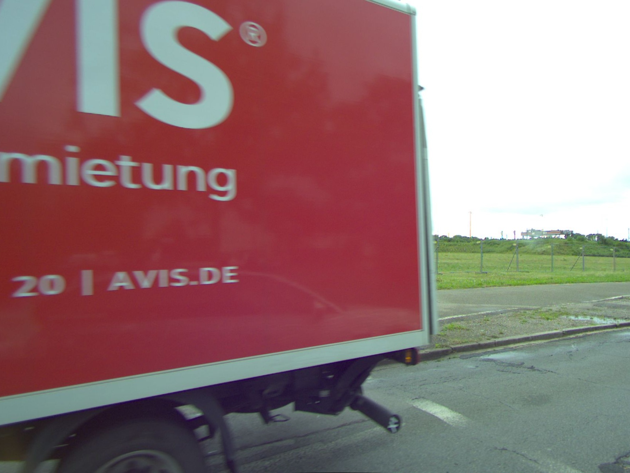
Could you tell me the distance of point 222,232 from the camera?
1.96 metres

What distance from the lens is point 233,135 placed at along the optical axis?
2.01 metres

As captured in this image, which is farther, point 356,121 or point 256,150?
point 356,121

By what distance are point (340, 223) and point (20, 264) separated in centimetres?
147

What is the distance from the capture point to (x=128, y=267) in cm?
179

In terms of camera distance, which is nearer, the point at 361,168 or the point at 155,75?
the point at 155,75

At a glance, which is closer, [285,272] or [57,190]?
[57,190]

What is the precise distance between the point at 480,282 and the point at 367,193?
3.67 feet

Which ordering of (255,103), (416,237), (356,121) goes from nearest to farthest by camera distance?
1. (255,103)
2. (356,121)
3. (416,237)

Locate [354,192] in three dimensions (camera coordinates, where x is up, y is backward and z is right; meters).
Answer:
(0.26, -2.31, 0.24)

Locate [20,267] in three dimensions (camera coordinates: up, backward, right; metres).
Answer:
(-0.12, -1.62, -1.16)

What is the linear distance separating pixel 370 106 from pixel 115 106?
1.38m

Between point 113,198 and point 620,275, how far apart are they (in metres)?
24.7

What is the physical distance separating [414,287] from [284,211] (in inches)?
38.5

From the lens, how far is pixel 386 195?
2.41m

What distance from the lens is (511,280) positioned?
9.31 ft

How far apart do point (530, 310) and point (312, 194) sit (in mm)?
9060

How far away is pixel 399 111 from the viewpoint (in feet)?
8.09

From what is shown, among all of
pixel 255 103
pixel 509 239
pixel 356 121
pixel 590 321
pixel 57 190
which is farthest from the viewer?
pixel 590 321

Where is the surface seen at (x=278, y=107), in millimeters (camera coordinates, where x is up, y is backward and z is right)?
(676, -2129, -191)

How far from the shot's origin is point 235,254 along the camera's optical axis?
200 cm

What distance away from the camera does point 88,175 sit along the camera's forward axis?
175 cm

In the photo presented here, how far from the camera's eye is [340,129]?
2289mm
